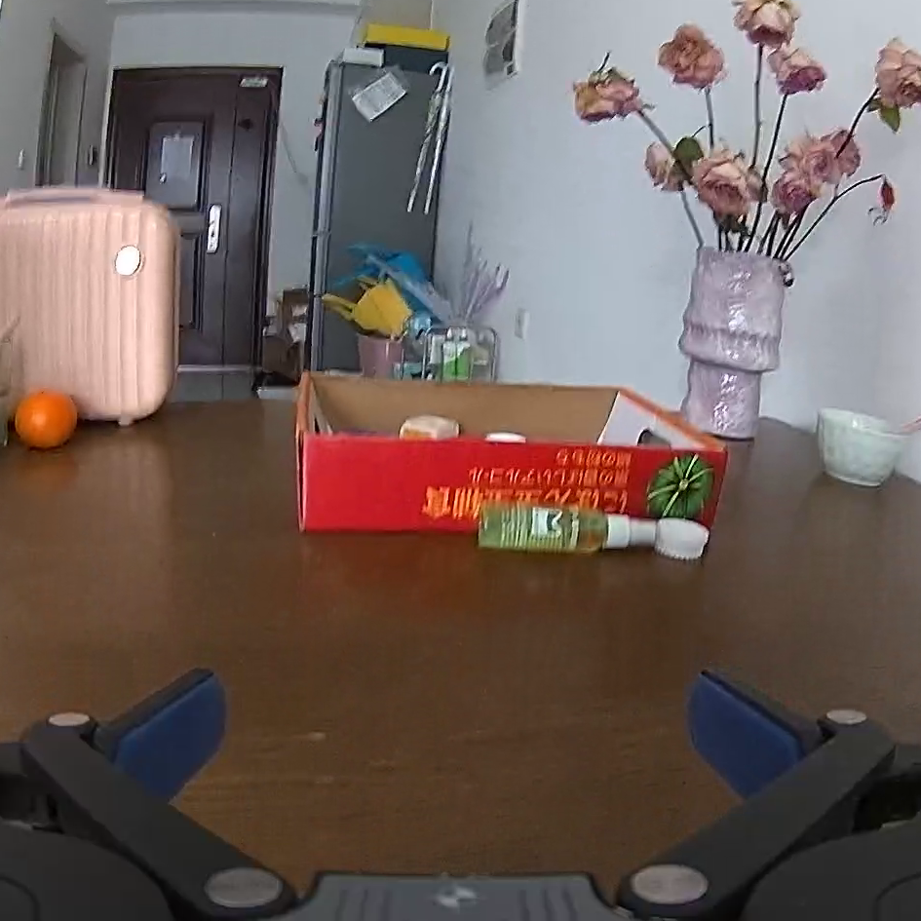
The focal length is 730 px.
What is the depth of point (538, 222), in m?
2.03
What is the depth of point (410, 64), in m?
2.87
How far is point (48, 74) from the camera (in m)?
2.65
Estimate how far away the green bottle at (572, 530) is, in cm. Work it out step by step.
Real size ≈ 12.3 cm
Edges: (480, 524), (655, 536)
Apparent size = √((655 - 480)² + (536 - 524)²) = 175 px
Distance = focal length × real size / apparent size = 730 × 12.3 / 175 = 51.3 cm
